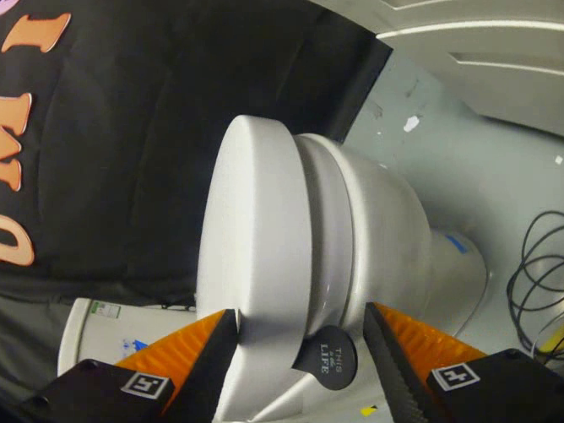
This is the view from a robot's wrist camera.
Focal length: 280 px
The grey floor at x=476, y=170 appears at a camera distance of 41.7 centimeters.
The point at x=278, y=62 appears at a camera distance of 75.8 centimeters.
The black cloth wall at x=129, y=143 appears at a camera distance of 78.6 centimeters.
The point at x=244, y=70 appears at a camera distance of 75.2 centimeters.
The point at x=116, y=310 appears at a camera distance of 48.7 centimeters.
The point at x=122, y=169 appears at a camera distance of 83.4 centimeters.
